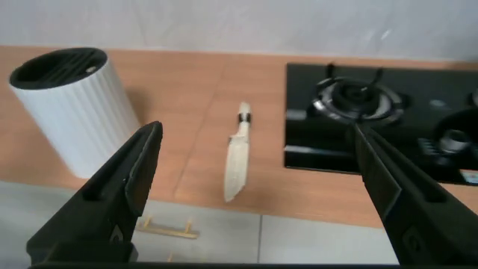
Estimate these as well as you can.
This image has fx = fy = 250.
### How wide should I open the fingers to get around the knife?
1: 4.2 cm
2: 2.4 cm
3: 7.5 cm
1

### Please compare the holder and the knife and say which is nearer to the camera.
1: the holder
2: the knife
1

